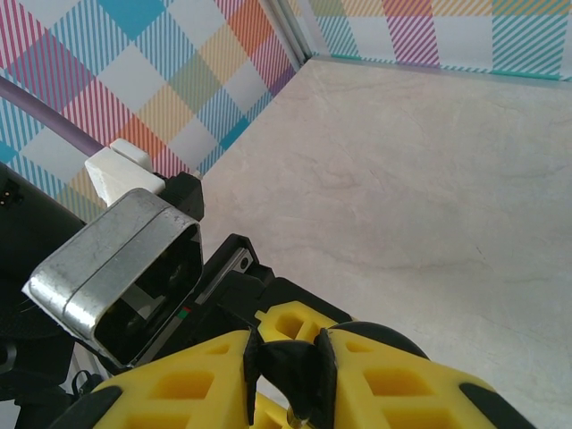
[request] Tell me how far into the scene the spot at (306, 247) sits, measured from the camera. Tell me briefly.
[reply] Seen from the camera, the spot at (306, 247) lies at a depth of 50.9 cm.
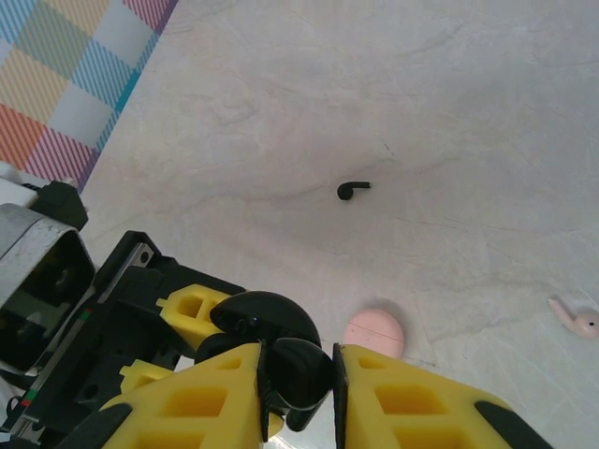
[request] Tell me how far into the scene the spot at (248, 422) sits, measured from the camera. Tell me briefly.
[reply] Seen from the camera, the spot at (248, 422) lies at a depth of 6.3 cm.
